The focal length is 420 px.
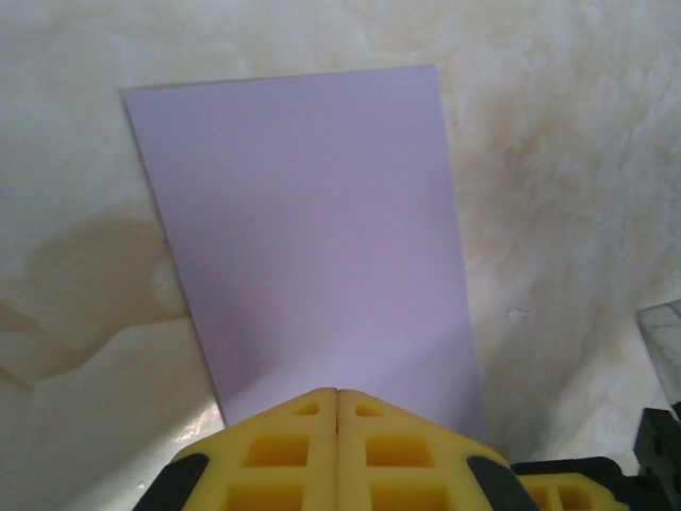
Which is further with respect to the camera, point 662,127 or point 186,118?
point 662,127

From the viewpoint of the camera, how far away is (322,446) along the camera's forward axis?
0.067m

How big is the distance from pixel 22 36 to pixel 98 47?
12 mm

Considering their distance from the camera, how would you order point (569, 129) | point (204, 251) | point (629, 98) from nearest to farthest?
1. point (204, 251)
2. point (569, 129)
3. point (629, 98)

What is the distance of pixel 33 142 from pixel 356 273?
0.083 m

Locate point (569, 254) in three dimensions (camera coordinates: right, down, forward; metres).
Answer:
(0.116, -0.002, 0.204)

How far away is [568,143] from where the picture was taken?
19.3 cm

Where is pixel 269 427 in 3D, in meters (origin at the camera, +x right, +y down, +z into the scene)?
(-0.011, 0.029, 0.073)

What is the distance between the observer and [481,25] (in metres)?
0.148

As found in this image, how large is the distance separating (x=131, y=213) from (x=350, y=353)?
0.072 meters

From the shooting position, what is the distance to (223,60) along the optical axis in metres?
0.095

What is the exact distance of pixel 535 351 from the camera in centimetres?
19.3

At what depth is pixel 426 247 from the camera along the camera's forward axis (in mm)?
141

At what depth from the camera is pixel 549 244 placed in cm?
19.1

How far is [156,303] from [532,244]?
15.6 centimetres

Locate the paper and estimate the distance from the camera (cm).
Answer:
(309, 234), 11.3 cm

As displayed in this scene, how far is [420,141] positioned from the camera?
0.135 meters

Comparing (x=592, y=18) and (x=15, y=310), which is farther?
(x=592, y=18)
